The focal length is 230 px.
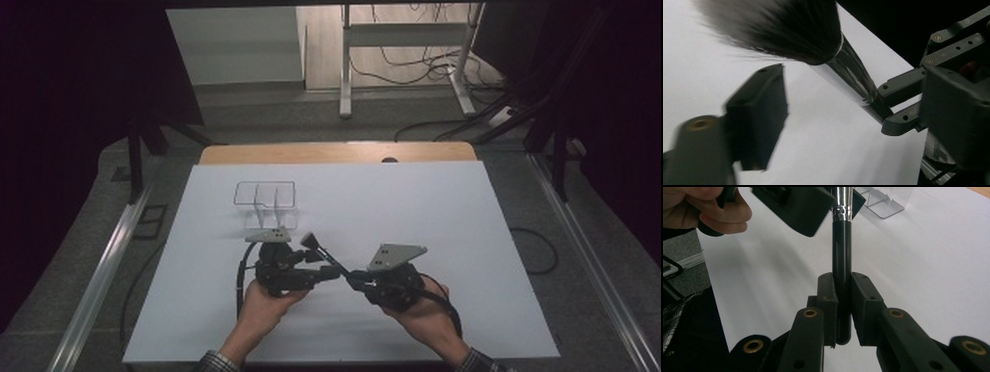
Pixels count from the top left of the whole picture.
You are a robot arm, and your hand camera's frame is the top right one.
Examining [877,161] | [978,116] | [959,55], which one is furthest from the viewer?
[877,161]

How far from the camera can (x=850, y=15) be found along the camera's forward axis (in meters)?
0.508

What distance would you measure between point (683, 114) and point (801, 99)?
0.116 m

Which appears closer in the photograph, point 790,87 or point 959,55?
point 959,55

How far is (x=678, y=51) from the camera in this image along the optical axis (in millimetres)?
227

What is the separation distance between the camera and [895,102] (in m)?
0.147

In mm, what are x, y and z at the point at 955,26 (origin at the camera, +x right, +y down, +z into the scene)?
(94, -48, 159)

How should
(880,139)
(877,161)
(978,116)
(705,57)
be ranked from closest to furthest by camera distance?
(978,116)
(705,57)
(877,161)
(880,139)

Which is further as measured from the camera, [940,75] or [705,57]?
[705,57]

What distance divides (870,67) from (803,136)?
21.9 cm

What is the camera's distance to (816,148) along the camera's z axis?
0.751 ft

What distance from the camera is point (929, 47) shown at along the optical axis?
6.32 inches

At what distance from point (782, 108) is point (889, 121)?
0.066m

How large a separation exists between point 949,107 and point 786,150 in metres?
0.161

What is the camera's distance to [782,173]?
0.639 ft

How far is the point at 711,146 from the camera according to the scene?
0.060 m

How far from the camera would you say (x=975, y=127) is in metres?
0.070

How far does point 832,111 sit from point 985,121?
8.34 inches

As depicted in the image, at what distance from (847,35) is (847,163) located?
0.273 m

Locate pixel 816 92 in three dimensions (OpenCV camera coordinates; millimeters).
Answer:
(-11, 0, 285)

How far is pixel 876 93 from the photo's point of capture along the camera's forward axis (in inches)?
4.26

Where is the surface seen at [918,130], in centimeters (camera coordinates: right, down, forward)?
(5.8, 2.4, 13.7)

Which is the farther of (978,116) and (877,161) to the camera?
(877,161)
